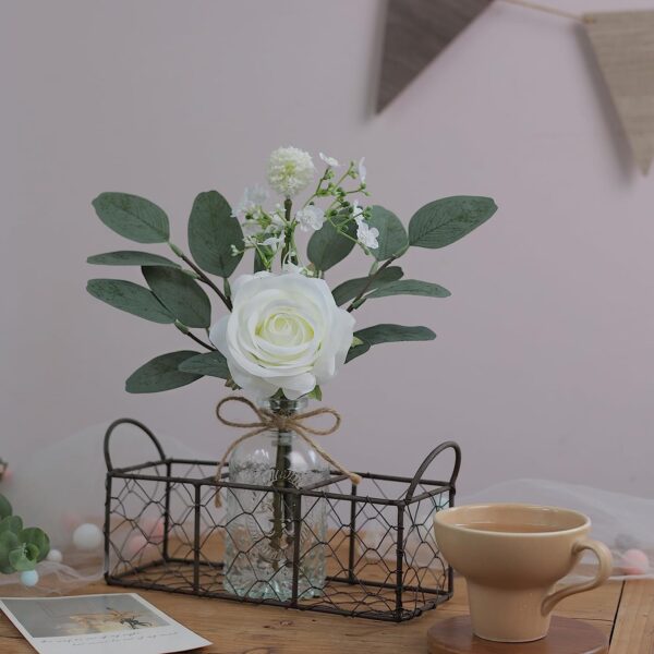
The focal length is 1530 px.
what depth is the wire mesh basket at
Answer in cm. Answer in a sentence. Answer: The z-distance from the camera to the wire mesh basket is 108.2 cm.
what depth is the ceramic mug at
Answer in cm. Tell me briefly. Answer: The depth of the ceramic mug is 86.1 cm.
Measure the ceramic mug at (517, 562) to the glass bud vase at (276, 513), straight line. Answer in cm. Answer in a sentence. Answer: The ceramic mug at (517, 562) and the glass bud vase at (276, 513) sit about 20.1 cm from each other.
